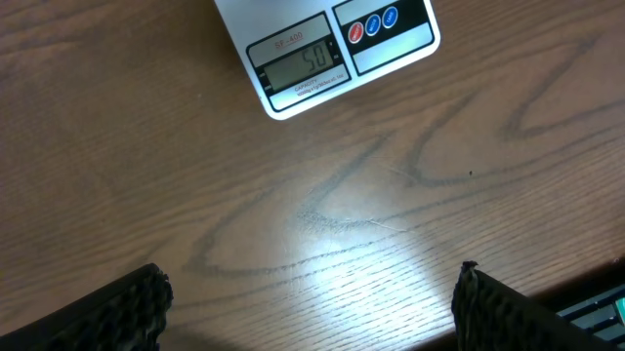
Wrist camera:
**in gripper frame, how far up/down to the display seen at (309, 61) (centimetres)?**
Up 4.3 centimetres.

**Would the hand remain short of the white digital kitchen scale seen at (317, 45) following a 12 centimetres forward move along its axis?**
Yes.

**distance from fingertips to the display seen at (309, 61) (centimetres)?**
Around 19.6 centimetres.

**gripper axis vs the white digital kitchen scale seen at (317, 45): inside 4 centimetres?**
No.

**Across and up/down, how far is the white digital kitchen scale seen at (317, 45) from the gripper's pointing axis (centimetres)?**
Right 0.3 centimetres, up 5.5 centimetres.

